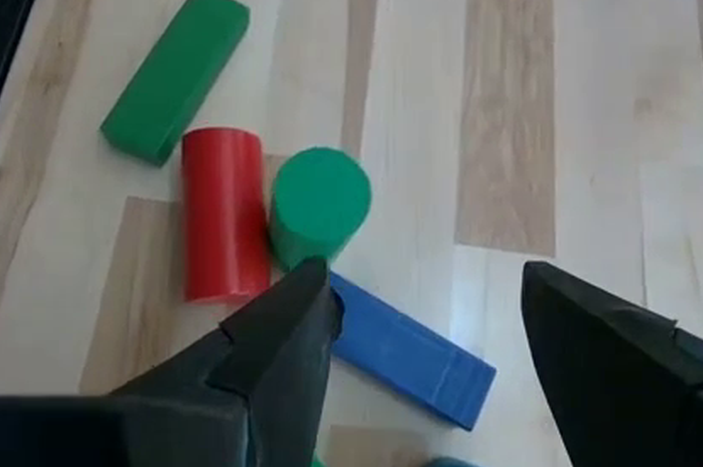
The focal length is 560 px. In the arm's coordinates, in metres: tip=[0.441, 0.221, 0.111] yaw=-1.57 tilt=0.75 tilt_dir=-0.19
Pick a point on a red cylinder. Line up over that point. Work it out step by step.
Red cylinder: pixel (222, 210)
Spot straight below the gripper: (364, 334)
Error right in the image ≈ -0.051 m
Error up in the image ≈ 0.038 m
Image right, in the arm's axes = (cos(yaw), sin(yaw)) = (cos(-1.57), sin(-1.57)) = (0.001, -1.000)
Image up, in the arm's axes = (-sin(yaw), cos(yaw)) = (1.000, 0.001)
Move = error right · image right + error up · image up = -0.051 · (0.001, -1.000) + 0.038 · (1.000, 0.001) = (0.038, 0.051) m
New position = tip + move = (0.441, 0.221) + (0.038, 0.051) = (0.479, 0.272) m
Distance to move = √(0.038² + 0.051²) = 0.064 m
Lined up to begin with (within 0.02 m)? 0.064 ≥ 0.02, so no
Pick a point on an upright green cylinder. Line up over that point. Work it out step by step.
Upright green cylinder: pixel (321, 202)
Spot straight below the gripper: (364, 334)
Error right in the image ≈ -0.020 m
Error up in the image ≈ 0.032 m
Image right, in the arm's axes = (cos(yaw), sin(yaw)) = (cos(-1.57), sin(-1.57)) = (0.001, -1.000)
Image up, in the arm's axes = (-sin(yaw), cos(yaw)) = (1.000, 0.001)
Move = error right · image right + error up · image up = -0.020 · (0.001, -1.000) + 0.032 · (1.000, 0.001) = (0.032, 0.020) m
New position = tip + move = (0.441, 0.221) + (0.032, 0.020) = (0.473, 0.241) m
Distance to move = √(0.032² + 0.020²) = 0.038 m
Lined up to begin with (within 0.02 m)? 0.038 ≥ 0.02, so no
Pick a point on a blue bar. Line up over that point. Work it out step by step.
Blue bar: pixel (405, 351)
Spot straight below the gripper: (364, 334)
Error right in the image ≈ 0.015 m
Error up in the image ≈ -0.006 m
Image right, in the arm's axes = (cos(yaw), sin(yaw)) = (cos(-1.57), sin(-1.57)) = (0.001, -1.000)
Image up, in the arm's axes = (-sin(yaw), cos(yaw)) = (1.000, 0.001)
Move = error right · image right + error up · image up = 0.015 · (0.001, -1.000) + (-0.006) · (1.000, 0.001) = (-0.006, -0.015) m
New position = tip + move = (0.441, 0.221) + (-0.006, -0.015) = (0.435, 0.206) m
Distance to move = √((-0.006)² + (-0.015)²) = 0.016 m
Lined up to begin with (within 0.02 m)? 0.016 < 0.02, so yes
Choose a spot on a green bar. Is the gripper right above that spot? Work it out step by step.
Green bar: pixel (177, 71)
Spot straight below the gripper: (364, 334)
Error right in the image ≈ -0.075 m
Error up in the image ≈ 0.096 m
Image right, in the arm's axes = (cos(yaw), sin(yaw)) = (cos(-1.57), sin(-1.57)) = (0.001, -1.000)
Image up, in the arm's axes = (-sin(yaw), cos(yaw)) = (1.000, 0.001)
Move = error right · image right + error up · image up = -0.075 · (0.001, -1.000) + 0.096 · (1.000, 0.001) = (0.096, 0.075) m
New position = tip + move = (0.441, 0.221) + (0.096, 0.075) = (0.537, 0.296) m
Distance to move = √(0.096² + 0.075²) = 0.122 m
Lined up (within 0.02 m)? 0.122 ≥ 0.02, so no
